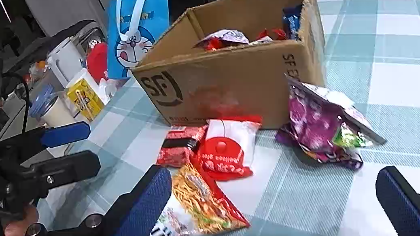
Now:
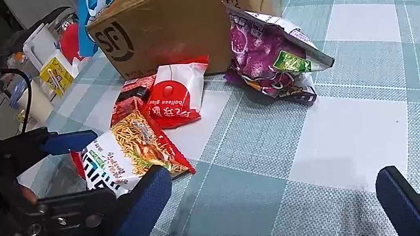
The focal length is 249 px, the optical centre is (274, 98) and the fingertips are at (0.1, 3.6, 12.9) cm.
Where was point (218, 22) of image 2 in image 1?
[275, 88]
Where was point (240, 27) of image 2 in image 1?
[300, 99]
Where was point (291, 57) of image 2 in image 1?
[348, 133]
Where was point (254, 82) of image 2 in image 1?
[311, 152]
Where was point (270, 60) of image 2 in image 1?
[329, 135]
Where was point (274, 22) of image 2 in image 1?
[334, 99]
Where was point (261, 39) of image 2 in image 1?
[320, 113]
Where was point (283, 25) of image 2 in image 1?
[343, 104]
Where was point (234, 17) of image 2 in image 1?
[294, 89]
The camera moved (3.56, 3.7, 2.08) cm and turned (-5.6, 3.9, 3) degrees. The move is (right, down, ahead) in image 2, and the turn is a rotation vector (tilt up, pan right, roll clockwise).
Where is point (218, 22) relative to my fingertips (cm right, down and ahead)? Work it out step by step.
Match in image 1: (275, 88)
Lens distortion: too large to triangulate
Depth ≈ 21.7 cm
Right of the camera ≈ -5.2 cm
Down from the camera ≈ -7.0 cm
From the fingertips = (right, down, depth) − fingertips = (-5.2, -7.0, 21.7) − (0.1, 3.6, 12.9) = (-5.3, -10.6, 8.8) cm
Between the fingers? no
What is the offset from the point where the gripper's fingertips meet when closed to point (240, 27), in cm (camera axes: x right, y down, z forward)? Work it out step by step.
Match in image 1: (300, 99)
Lens distortion: small
Without the rotation = (300, 99) rotated by (5.6, -3.9, -3) degrees = (282, 74)
Parallax in y = 74 − 27 = 47 px
Pixels from centre = 74 − 98 = -24 px
Depth = (focal length × move down − pixels from centre × move ahead) / parallax = (249 × 3.7 − (-24) × 2.08) / 47 = (921.3 − (-49.92)) / 47 = 971.22 / 47 = 20.7 cm
Right of the camera ≈ -2.9 cm
Down from the camera ≈ -6.1 cm
From the fingertips = (right, down, depth) − fingertips = (-2.9, -6.1, 20.7) − (0.1, 3.6, 12.9) = (-3.0, -9.7, 7.8) cm
Between the fingers? no
